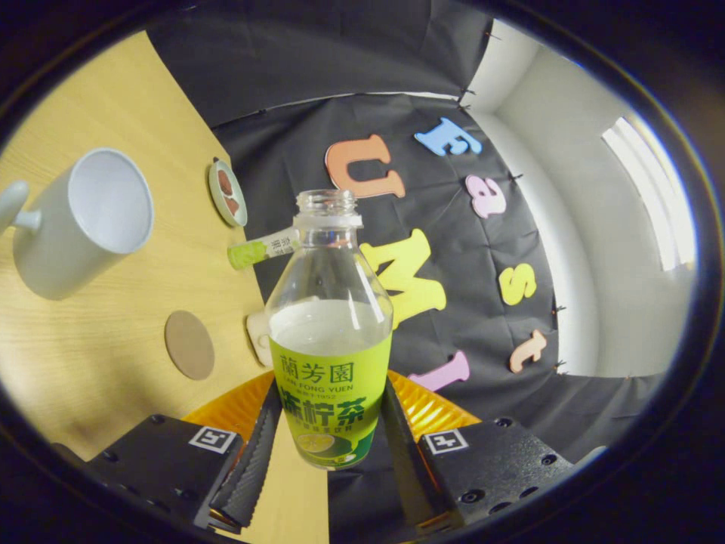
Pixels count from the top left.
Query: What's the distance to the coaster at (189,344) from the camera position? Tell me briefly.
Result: The depth of the coaster at (189,344) is 25.1 centimetres.
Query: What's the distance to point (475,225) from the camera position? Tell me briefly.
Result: The depth of point (475,225) is 91.2 centimetres.
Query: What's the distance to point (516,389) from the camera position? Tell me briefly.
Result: The depth of point (516,389) is 84.1 centimetres.
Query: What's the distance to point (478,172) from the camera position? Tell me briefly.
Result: The depth of point (478,172) is 97.4 centimetres.
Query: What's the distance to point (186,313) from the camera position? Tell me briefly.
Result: The depth of point (186,313) is 27.2 centimetres.
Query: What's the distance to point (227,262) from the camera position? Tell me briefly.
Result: The depth of point (227,262) is 47.4 centimetres.
